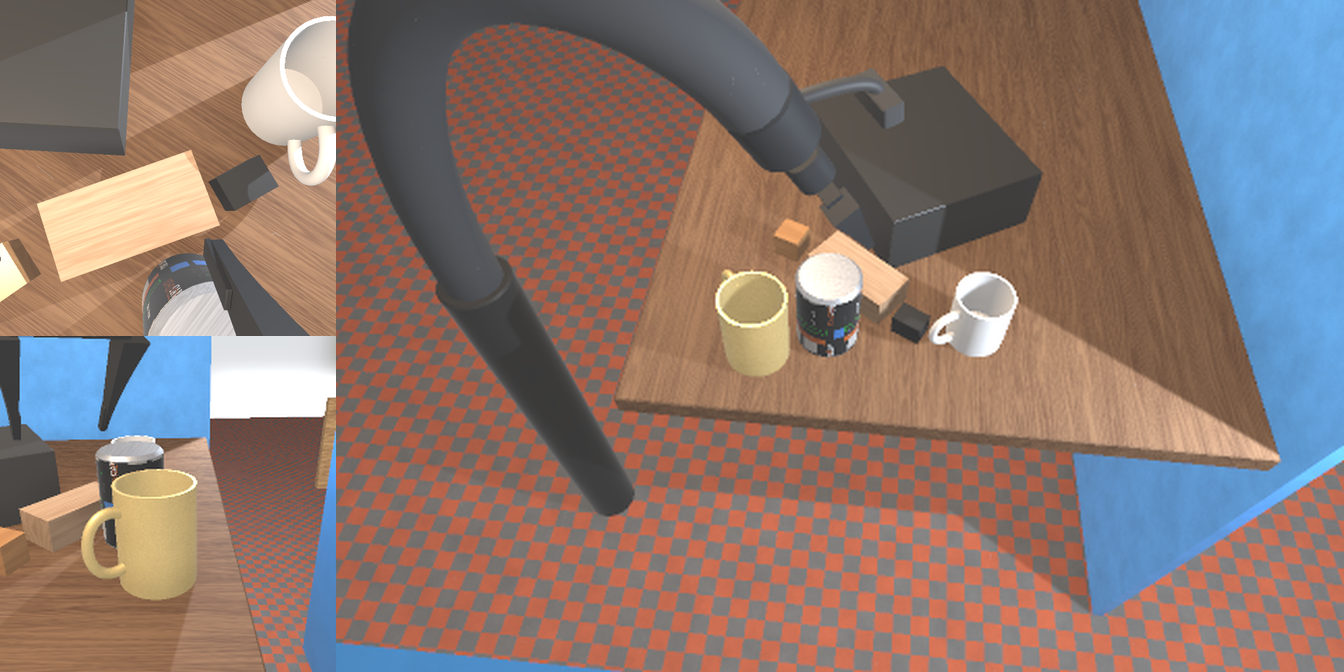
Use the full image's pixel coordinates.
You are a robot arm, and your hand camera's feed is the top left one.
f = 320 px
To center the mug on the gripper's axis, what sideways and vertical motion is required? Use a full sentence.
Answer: The end effector points straight at the mug after shifting 0.174 m right and 0.055 m up.
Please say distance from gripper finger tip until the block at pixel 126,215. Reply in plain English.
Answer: Straight-line range from the fingertips to the block at pixel 126,215: 0.087 m.
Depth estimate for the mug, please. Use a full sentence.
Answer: The estimated depth of the mug from the camera is 0.264 m.
